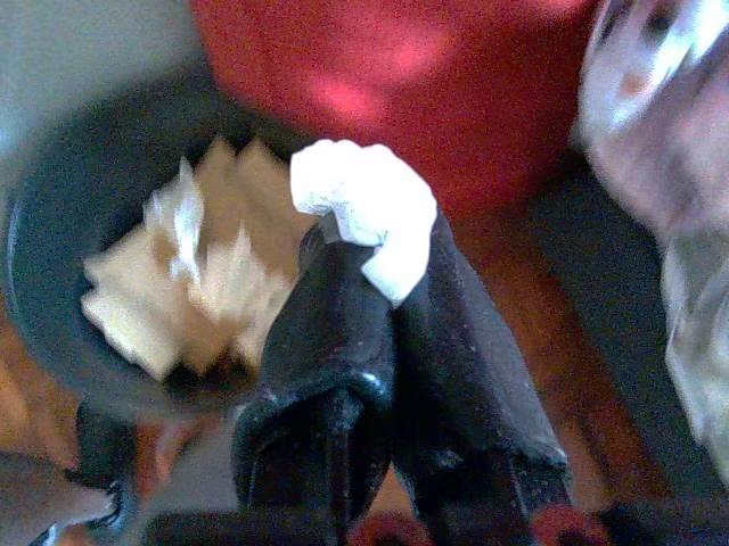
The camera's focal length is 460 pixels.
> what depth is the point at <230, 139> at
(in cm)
~47.1 centimeters.
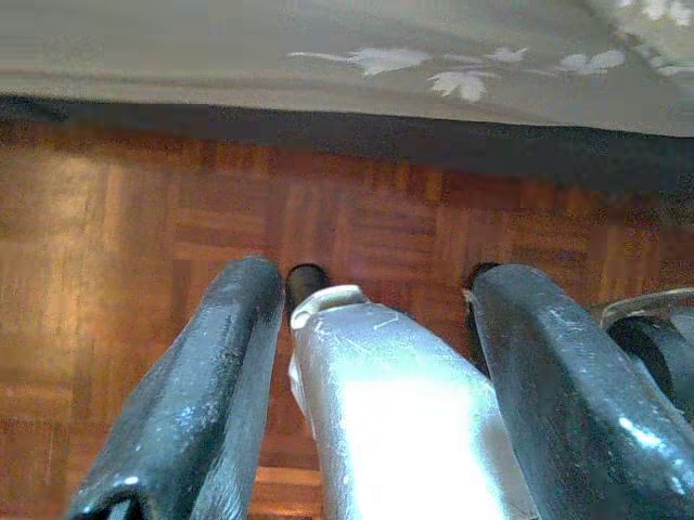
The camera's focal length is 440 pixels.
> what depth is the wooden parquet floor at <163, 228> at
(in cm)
~65.1 centimeters.
